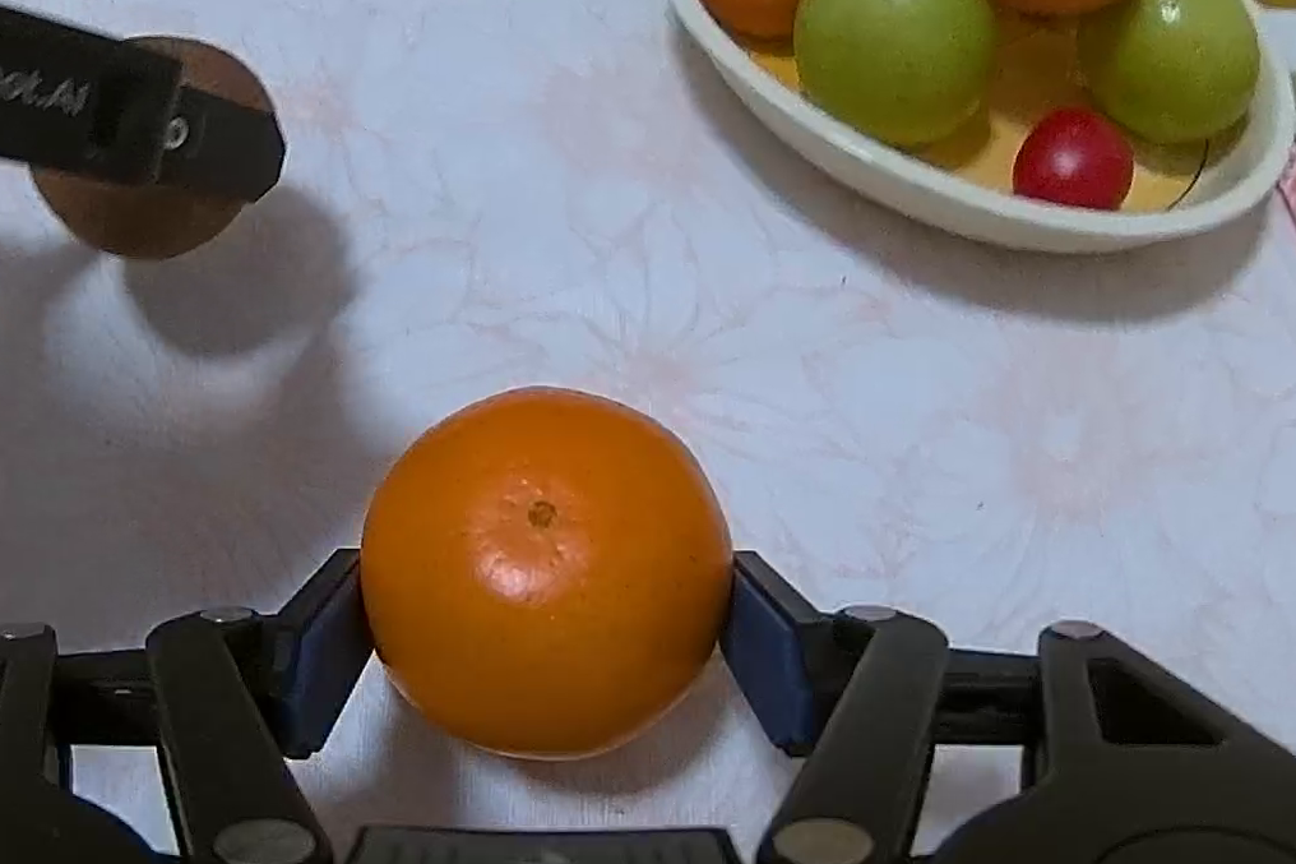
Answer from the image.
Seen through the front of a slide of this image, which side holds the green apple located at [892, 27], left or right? right
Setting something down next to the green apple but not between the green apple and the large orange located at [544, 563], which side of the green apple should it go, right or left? right
